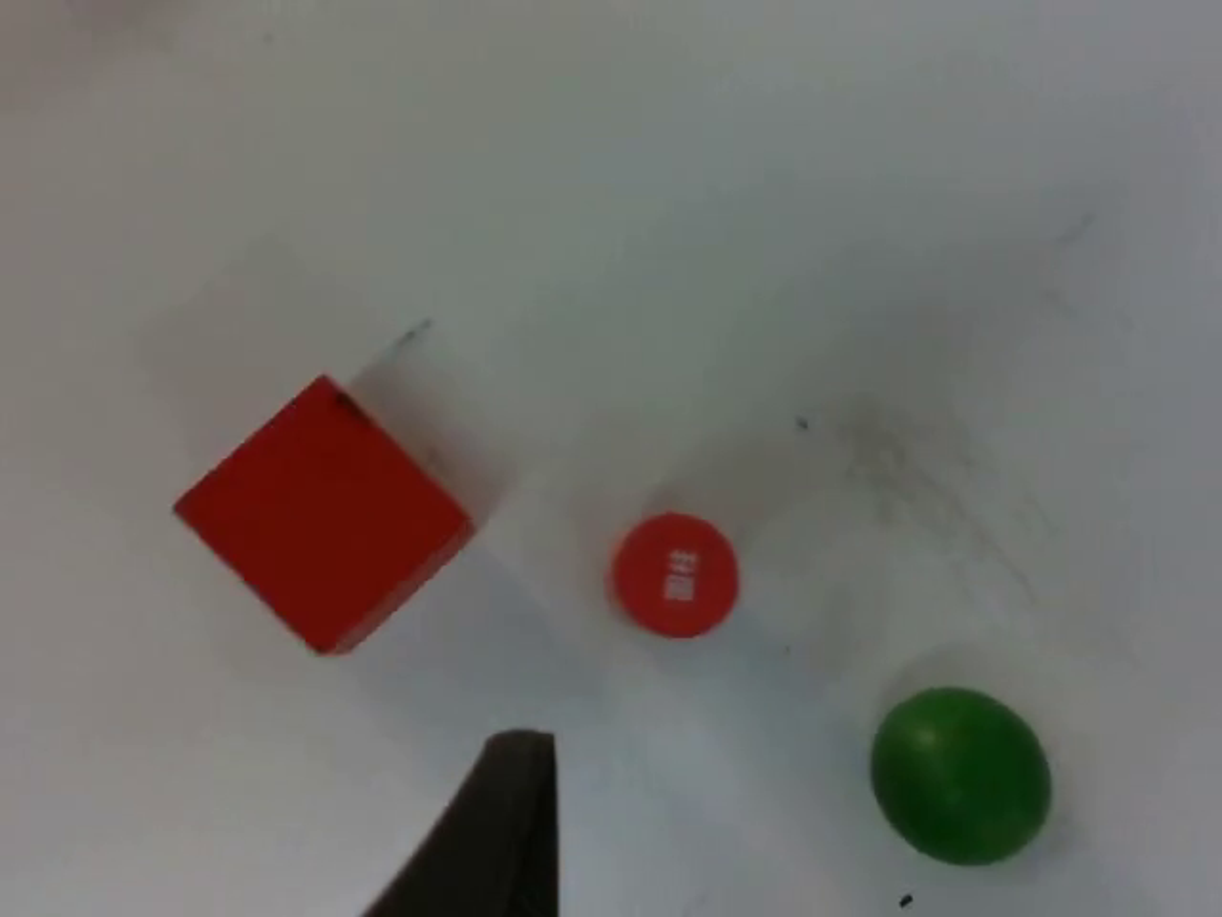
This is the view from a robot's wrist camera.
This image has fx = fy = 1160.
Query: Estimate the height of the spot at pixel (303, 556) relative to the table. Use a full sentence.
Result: Relative to the table, the height of the spot at pixel (303, 556) is 0.051 meters.
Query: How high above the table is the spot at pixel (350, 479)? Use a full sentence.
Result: The spot at pixel (350, 479) is 0.051 meters above the table.
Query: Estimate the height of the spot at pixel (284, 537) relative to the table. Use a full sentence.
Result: Relative to the table, the height of the spot at pixel (284, 537) is 0.051 meters.
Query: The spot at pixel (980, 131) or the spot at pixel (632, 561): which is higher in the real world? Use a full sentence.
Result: Of the spot at pixel (980, 131) and the spot at pixel (632, 561), the spot at pixel (632, 561) is higher.
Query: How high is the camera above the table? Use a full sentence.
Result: The lens's height over the table is 0.317 meters.
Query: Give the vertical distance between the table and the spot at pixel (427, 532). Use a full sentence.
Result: Relative to the table, the height of the spot at pixel (427, 532) is 0.050 meters.
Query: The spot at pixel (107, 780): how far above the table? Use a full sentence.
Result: Relative to the table, the height of the spot at pixel (107, 780) is 0.000 meters.
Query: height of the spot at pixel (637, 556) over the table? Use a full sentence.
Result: Relative to the table, the height of the spot at pixel (637, 556) is 0.060 meters.
